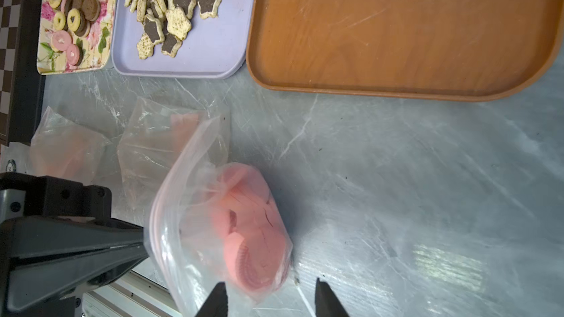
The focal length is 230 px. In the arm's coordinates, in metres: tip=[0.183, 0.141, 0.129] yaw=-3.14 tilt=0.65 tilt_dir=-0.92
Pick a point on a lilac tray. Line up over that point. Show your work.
Lilac tray: pixel (210, 56)
Going straight down, the gripper lands at: (328, 232)
Gap right in the picture ≈ -0.132 m
Gap up in the picture ≈ 0.174 m
Picture right, in the arm's axes = (cos(yaw), sin(yaw)) = (cos(-3.14), sin(-3.14)) = (-1.000, -0.002)
Picture up, in the arm's axes = (-sin(yaw), cos(yaw)) = (0.002, -1.000)
Move = gap right * picture right + gap up * picture up = -0.132 * (-1.000, -0.002) + 0.174 * (0.002, -1.000) = (0.132, -0.174) m
Goal = tip + move = (0.183, 0.141) + (0.132, -0.174) = (0.315, -0.033) m
Length of the move = sqrt(0.132^2 + (-0.174)^2) = 0.218 m
Lined up before the move (within 0.02 m)? 0.218 >= 0.02, so no
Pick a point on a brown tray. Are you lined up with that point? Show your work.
Brown tray: pixel (442, 34)
Going straight down, the gripper lands at: (328, 232)
Gap right in the picture ≈ 0.085 m
Gap up in the picture ≈ 0.146 m
Picture right, in the arm's axes = (cos(yaw), sin(yaw)) = (cos(-3.14), sin(-3.14)) = (-1.000, -0.002)
Picture up, in the arm's axes = (-sin(yaw), cos(yaw)) = (0.002, -1.000)
Move = gap right * picture right + gap up * picture up = 0.085 * (-1.000, -0.002) + 0.146 * (0.002, -1.000) = (-0.085, -0.146) m
Goal = tip + move = (0.183, 0.141) + (-0.085, -0.146) = (0.098, -0.005) m
Length of the move = sqrt((-0.085)^2 + (-0.146)^2) = 0.169 m
Lined up (within 0.02 m)? 0.169 >= 0.02, so no
